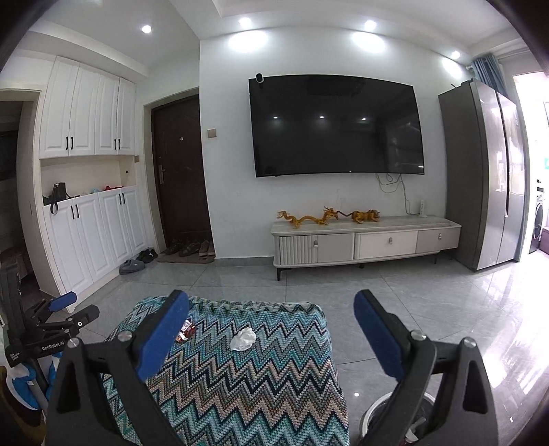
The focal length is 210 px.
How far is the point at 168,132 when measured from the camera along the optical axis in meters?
2.298

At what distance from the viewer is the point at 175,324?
0.318 feet

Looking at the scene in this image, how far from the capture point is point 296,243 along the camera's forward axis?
157.5 centimetres

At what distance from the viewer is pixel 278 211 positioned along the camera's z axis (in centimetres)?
179.6

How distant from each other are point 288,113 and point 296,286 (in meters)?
1.376

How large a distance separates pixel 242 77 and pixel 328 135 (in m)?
0.936

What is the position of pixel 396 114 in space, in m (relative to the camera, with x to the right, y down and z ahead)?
(1.113, -1.044, 1.420)

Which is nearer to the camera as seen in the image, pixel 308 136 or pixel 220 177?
pixel 308 136

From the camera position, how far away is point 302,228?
1600mm

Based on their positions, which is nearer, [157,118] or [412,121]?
[412,121]

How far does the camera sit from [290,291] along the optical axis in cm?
150.7

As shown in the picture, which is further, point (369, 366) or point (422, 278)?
point (422, 278)

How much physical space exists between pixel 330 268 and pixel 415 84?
207.4 cm

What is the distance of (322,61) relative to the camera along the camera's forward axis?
1401 millimetres

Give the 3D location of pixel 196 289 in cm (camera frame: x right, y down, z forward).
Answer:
(-62.5, 47.7, 162.1)

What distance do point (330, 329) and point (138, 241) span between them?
238.2 centimetres

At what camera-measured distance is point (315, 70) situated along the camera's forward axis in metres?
1.436
